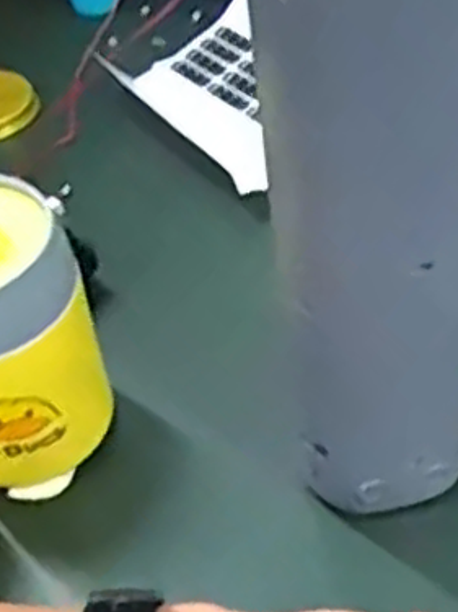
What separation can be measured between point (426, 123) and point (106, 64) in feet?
1.626

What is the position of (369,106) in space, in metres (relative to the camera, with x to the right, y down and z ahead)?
(0.045, -0.064, 0.316)

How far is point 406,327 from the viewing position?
1.221 ft

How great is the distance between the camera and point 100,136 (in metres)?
0.687

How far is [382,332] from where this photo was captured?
1.241 feet

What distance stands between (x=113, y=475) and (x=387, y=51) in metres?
0.283

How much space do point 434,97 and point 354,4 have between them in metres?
0.043

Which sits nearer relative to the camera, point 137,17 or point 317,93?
point 317,93

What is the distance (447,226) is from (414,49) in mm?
71

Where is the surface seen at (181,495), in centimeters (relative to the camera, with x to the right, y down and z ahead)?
(-2.3, 9.3, 47.9)

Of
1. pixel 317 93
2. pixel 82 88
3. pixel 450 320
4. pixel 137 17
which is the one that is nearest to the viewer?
pixel 317 93

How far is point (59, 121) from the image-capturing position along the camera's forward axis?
0.756 metres

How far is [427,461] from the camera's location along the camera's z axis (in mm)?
439

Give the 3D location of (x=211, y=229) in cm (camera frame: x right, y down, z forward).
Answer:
(-1.0, -4.8, 63.6)

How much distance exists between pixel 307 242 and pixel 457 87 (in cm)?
8.8

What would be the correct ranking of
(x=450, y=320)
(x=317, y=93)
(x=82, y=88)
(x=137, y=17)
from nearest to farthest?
(x=317, y=93) → (x=450, y=320) → (x=82, y=88) → (x=137, y=17)

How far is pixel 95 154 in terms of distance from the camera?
683mm

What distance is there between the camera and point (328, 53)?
0.304 metres

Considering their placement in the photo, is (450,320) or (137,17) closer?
(450,320)

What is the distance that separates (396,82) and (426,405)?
0.508ft

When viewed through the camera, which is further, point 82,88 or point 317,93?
point 82,88

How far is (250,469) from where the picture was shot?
0.461m

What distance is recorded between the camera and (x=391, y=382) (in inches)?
15.54
